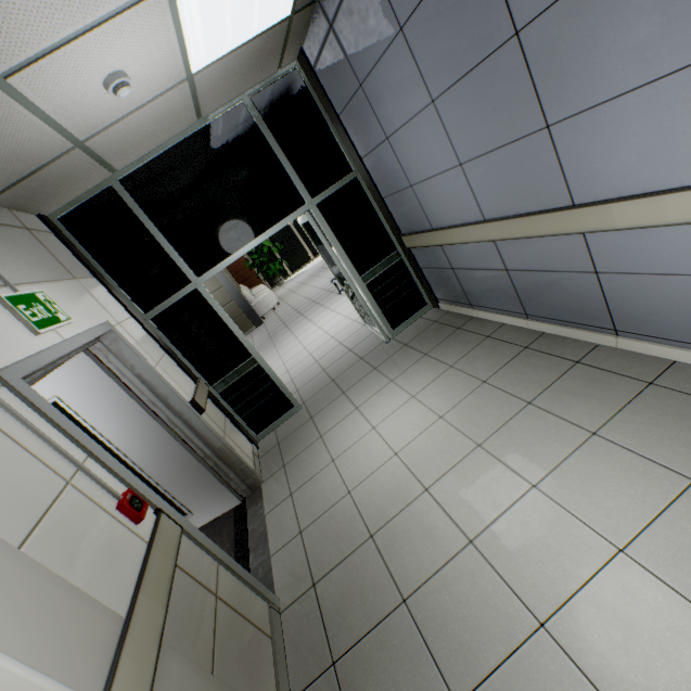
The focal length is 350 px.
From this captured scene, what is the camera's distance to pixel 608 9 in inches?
57.1

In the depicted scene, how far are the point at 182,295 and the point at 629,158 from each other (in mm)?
3913

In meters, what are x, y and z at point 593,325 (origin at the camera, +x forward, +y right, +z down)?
(2.62, 1.88, -0.15)

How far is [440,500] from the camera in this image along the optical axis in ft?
7.67

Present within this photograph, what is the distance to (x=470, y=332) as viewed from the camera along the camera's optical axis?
12.5 feet

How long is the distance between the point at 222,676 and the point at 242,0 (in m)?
3.90

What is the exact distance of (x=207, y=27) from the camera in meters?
2.35

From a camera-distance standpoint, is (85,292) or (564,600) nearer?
(564,600)

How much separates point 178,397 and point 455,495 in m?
2.54

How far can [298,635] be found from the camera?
213 centimetres

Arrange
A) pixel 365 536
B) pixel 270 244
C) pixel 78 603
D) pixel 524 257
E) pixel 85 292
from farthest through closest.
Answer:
pixel 270 244
pixel 85 292
pixel 524 257
pixel 365 536
pixel 78 603

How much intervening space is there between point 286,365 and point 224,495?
3.10 m

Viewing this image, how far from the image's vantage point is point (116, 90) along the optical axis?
2.23 metres

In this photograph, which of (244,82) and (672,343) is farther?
(244,82)

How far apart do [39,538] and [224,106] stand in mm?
3961

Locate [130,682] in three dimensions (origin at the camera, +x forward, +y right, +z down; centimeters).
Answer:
(117, -73, 114)

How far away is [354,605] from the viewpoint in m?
2.09

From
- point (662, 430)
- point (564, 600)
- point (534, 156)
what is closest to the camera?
point (564, 600)

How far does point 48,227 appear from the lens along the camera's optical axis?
3.28m

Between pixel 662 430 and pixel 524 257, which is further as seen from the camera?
pixel 524 257

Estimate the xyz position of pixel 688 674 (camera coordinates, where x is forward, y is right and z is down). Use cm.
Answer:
(122, 121, 117)

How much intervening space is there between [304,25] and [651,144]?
121 inches

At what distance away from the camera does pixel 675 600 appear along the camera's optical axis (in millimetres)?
1383
